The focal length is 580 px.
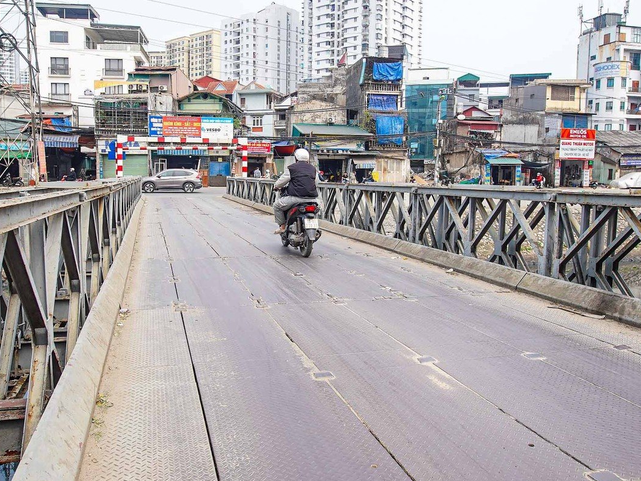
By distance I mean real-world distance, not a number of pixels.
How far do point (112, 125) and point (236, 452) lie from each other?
43.8 m

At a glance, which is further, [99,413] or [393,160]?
[393,160]

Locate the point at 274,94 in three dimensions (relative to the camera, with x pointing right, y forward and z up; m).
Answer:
(-4.34, 53.25, 13.47)

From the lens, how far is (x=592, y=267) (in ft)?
21.3

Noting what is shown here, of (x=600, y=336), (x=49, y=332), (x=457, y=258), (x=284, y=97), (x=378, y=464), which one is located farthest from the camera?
(x=284, y=97)

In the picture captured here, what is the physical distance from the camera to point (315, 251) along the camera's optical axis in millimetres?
10023

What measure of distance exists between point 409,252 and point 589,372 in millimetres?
5433

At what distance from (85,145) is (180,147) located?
7224 millimetres

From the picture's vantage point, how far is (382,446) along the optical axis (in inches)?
123

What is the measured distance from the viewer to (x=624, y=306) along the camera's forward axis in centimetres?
558

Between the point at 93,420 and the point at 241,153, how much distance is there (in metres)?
41.6

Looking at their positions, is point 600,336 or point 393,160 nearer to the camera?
point 600,336

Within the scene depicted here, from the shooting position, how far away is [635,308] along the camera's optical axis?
5.47 m

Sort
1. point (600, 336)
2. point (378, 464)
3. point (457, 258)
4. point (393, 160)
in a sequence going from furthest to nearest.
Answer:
point (393, 160), point (457, 258), point (600, 336), point (378, 464)

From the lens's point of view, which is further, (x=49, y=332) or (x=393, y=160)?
(x=393, y=160)

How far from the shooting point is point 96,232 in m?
6.66

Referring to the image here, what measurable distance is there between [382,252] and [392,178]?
38.3m

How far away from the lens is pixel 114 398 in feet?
12.1

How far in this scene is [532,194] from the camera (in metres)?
6.97

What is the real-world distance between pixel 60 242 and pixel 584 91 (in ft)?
184

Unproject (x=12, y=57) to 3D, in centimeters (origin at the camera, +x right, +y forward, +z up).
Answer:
(-2001, 3639, 1186)

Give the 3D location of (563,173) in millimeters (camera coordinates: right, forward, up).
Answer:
(20544, 50579, 5765)

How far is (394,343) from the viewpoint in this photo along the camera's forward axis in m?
4.87
